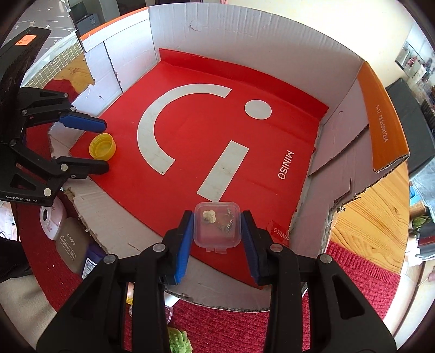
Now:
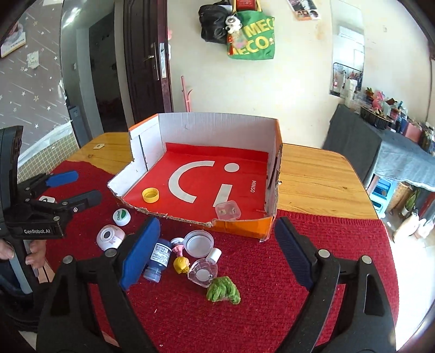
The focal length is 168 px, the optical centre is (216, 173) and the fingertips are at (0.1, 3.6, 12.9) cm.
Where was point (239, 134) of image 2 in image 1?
[286, 57]
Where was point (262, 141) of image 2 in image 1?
[325, 84]
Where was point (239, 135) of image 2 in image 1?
[286, 59]
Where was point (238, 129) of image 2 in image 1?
[286, 49]
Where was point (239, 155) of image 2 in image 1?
[277, 90]
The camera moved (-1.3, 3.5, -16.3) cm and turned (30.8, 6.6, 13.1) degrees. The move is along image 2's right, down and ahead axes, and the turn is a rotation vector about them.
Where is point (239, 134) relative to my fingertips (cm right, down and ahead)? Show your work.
In image 1: (286, 57)
Lens distortion: too large to triangulate
Estimated depth ≈ 35.6 cm
Right of the camera ≈ 5.0 cm
Down from the camera ≈ -8.4 cm
Offset = (right, down, depth) - fingertips = (5.0, -8.4, 35.6) - (0.1, 3.6, 12.9) = (4.9, -12.0, 22.7) cm
Would the fingertips close on that exact spot? no
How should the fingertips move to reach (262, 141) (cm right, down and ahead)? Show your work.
In image 1: (325, 84)
Lens distortion: too large to triangulate
Estimated depth ≈ 34.7 cm
Right of the camera ≈ 9.9 cm
Down from the camera ≈ -6.8 cm
Offset = (right, down, depth) - fingertips = (9.9, -6.8, 34.7) - (0.1, 3.6, 12.9) = (9.8, -10.4, 21.8) cm
Would the fingertips close on that exact spot? no
